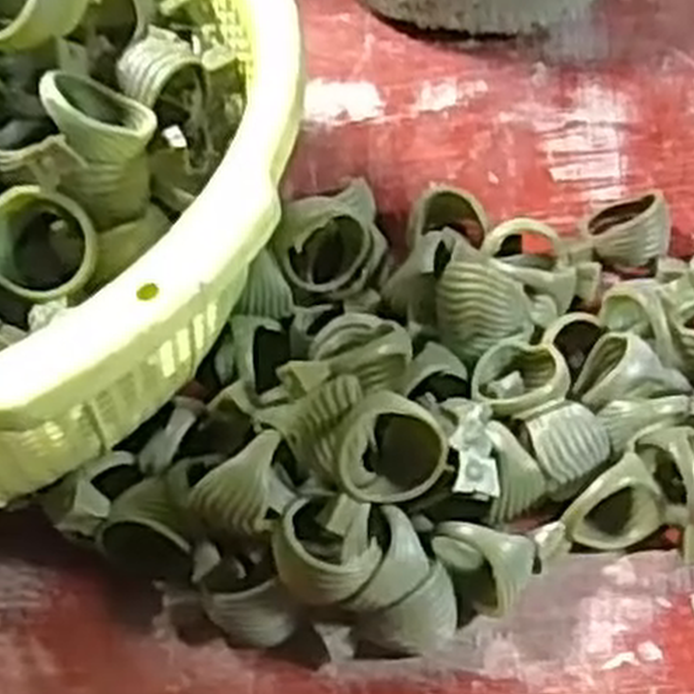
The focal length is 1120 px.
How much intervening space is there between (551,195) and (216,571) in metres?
0.154

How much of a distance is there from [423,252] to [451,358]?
0.032 meters

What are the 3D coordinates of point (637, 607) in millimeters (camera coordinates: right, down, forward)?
(67, 60, 247)

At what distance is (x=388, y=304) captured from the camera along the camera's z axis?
29.3 cm

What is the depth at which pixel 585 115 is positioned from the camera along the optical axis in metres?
0.349

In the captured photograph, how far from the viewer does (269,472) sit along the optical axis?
0.793ft

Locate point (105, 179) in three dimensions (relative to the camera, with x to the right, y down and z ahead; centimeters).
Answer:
(-5.1, -3.5, 25.6)

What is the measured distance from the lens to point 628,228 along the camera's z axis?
30.3 cm

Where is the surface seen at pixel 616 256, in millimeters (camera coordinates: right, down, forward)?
(74, -25, 304)

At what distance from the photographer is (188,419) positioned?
266 mm

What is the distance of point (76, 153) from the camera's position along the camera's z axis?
25.1 cm

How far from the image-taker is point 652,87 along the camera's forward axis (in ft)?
1.161

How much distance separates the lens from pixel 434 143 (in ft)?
1.139

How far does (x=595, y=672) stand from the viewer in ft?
0.787
